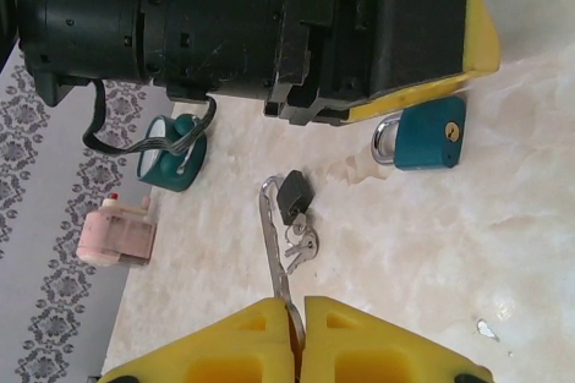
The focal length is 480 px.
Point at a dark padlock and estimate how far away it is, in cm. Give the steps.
Pixel: (294, 195)
Opposite edges: (280, 210), (308, 183)
Apparent size = √((308 − 280)² + (210 − 183)²) = 39 px
Real size ≈ 3.0 cm
Distance from the camera = focal length × real size ÷ apparent size = 480 × 3.0 ÷ 39 = 36.9 cm
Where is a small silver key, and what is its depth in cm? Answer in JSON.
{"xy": [305, 250], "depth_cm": 33.5}
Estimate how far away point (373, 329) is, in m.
0.08
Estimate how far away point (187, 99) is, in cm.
20.8
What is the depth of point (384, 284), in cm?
26.4
